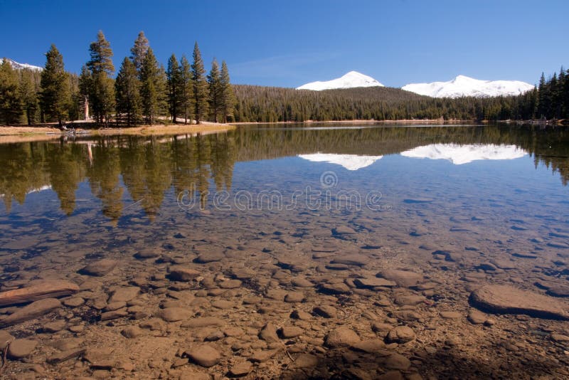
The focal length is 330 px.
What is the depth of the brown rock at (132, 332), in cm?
417.2
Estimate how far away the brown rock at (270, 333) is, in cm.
412.5
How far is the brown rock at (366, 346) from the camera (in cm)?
389.1
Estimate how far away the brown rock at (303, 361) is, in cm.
363.8
